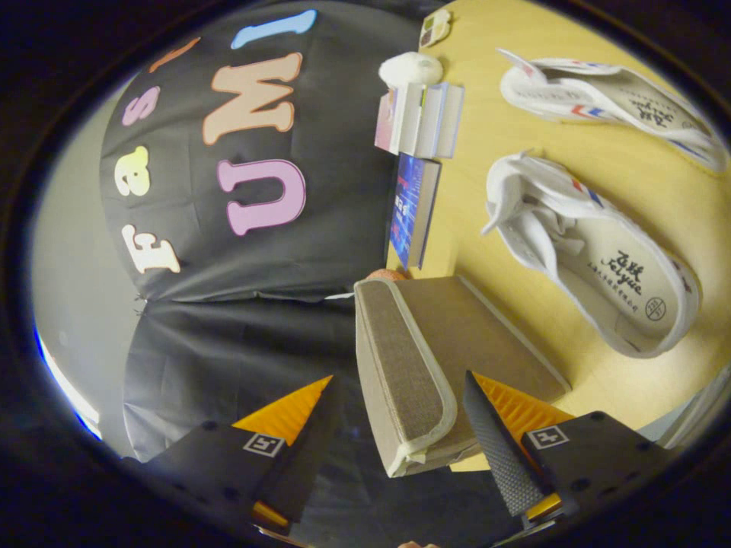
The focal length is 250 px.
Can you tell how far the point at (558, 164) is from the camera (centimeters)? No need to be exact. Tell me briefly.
The range from the camera to the point at (558, 164) is 16 cm.
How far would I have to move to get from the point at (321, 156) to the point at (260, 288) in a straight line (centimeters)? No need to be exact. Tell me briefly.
The point at (321, 156) and the point at (260, 288) are 65 cm apart.
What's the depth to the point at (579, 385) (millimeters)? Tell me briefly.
In camera coordinates, the point at (579, 385) has a depth of 148 mm.
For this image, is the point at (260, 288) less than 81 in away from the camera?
Yes.
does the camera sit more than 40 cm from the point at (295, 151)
Yes.
